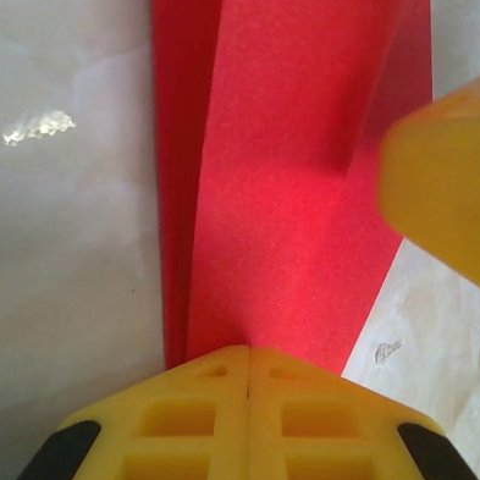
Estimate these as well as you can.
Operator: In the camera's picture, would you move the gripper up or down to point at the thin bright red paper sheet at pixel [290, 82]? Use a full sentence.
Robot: To be aimed dead at the thin bright red paper sheet at pixel [290, 82], I should move in my camera view up.
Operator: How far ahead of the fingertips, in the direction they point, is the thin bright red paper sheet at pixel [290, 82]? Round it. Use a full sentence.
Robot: For the fingertips to be even with the thin bright red paper sheet at pixel [290, 82], the arm must advance 1 inch.
